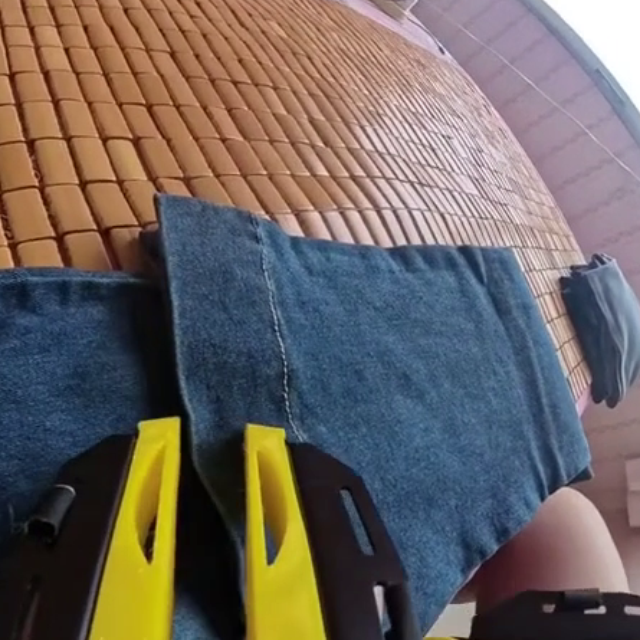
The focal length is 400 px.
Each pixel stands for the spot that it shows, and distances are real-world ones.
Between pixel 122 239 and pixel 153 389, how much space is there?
101 millimetres

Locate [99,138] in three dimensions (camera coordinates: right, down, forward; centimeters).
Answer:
(-14.3, -13.5, 24.8)

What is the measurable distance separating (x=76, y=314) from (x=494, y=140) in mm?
1035

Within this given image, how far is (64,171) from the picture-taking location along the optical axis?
0.218 metres

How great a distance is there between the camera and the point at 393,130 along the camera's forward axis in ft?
1.790

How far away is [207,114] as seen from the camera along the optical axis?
0.331 m

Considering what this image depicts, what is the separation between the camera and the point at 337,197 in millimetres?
375

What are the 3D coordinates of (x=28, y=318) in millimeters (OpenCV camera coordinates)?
(-123, -7, 145)

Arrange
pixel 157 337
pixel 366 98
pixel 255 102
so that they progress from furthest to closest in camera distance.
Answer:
pixel 366 98 → pixel 255 102 → pixel 157 337

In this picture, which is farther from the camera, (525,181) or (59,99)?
(525,181)

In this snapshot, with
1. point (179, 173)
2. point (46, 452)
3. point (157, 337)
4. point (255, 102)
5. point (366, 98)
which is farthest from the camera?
point (366, 98)

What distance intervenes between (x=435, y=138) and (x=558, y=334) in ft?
1.194

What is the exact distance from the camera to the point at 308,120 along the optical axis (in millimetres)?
426

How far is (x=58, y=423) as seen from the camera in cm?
13.7

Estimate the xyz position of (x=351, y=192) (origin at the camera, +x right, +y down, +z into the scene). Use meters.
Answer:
(0.033, -0.123, 0.395)

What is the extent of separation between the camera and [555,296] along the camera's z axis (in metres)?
0.705

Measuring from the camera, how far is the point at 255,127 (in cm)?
35.8

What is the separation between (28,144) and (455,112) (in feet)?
2.691

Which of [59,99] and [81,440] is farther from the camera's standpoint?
[59,99]

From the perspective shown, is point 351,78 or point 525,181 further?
point 525,181

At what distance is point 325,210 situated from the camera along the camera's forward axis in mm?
354

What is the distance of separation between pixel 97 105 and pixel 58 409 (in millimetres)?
242

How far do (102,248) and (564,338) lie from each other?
2.303 ft
